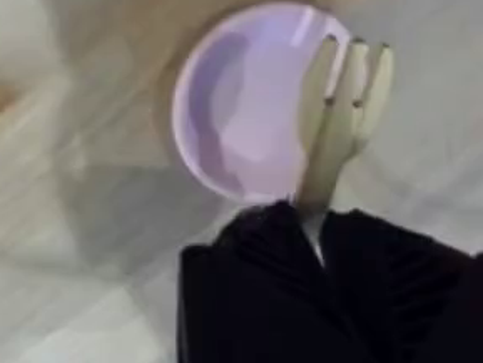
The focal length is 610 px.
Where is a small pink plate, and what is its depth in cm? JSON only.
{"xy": [238, 106], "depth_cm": 24.0}
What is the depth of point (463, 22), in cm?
24.9
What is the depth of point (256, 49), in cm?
22.9
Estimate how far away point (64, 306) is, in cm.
27.0
